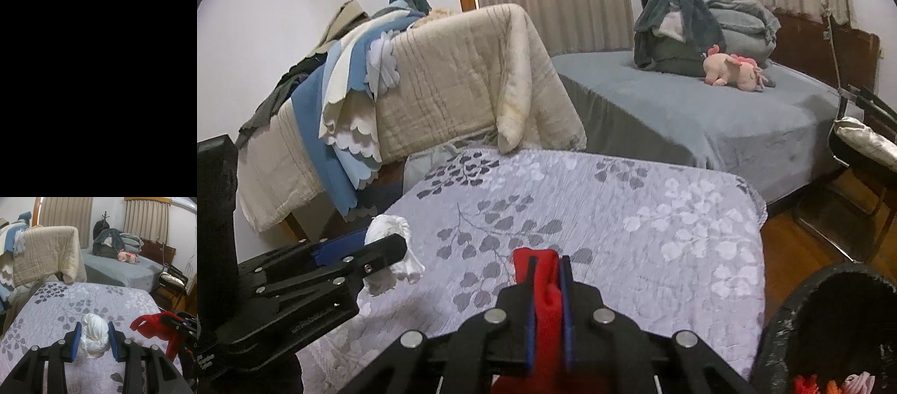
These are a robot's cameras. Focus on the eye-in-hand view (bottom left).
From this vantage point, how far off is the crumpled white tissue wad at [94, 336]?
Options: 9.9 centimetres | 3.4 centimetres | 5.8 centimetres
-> 9.9 centimetres
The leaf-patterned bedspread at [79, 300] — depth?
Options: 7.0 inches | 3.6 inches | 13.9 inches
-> 13.9 inches
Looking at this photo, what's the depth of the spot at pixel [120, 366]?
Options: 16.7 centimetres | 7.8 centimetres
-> 16.7 centimetres
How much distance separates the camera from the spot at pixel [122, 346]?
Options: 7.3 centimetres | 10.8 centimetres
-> 7.3 centimetres
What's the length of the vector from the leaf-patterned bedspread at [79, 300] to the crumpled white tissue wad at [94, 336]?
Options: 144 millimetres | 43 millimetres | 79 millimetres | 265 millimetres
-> 265 millimetres
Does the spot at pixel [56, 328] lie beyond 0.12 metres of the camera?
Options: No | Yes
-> Yes
